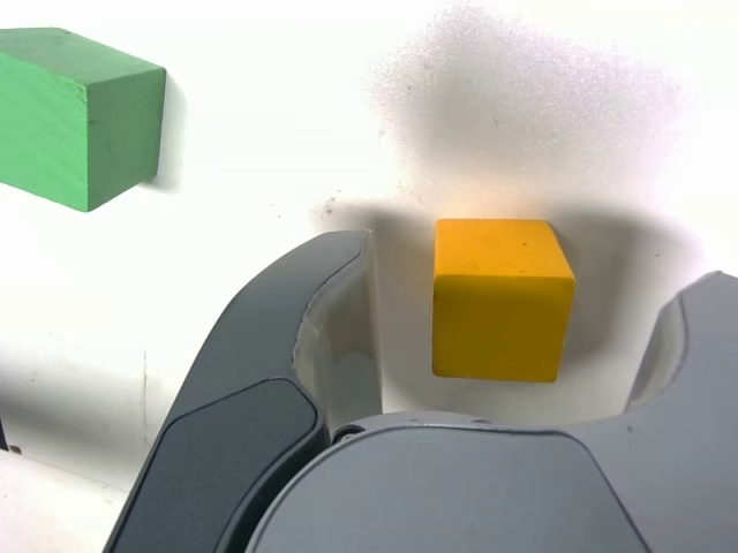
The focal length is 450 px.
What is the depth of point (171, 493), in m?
0.061
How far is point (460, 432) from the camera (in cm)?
5.9
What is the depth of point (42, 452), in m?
0.286
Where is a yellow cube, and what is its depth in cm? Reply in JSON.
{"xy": [504, 297], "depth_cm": 11.8}
